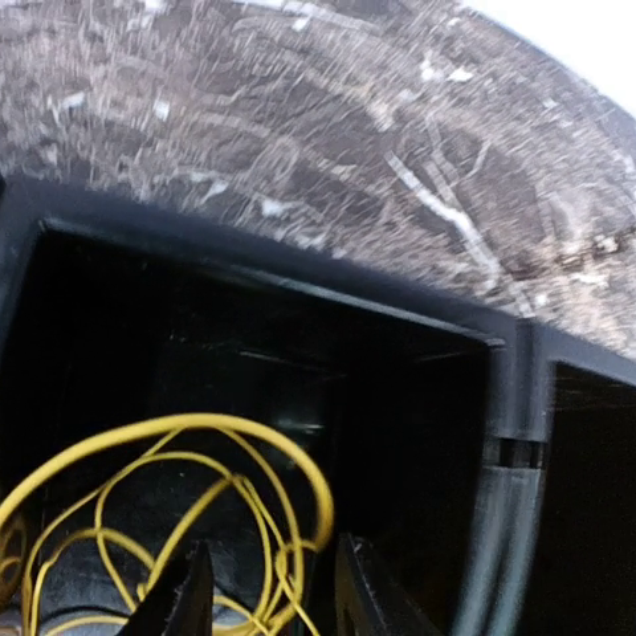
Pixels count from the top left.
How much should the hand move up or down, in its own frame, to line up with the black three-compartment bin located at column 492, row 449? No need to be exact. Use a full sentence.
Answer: In the wrist camera image, the vertical offset of the black three-compartment bin located at column 492, row 449 from the gripper's pointing line is 2 centimetres up.
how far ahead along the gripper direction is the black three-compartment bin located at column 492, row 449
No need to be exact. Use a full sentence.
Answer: Looking down the gripper's axis, the fingertips are behind the black three-compartment bin located at column 492, row 449 by 1 centimetre.
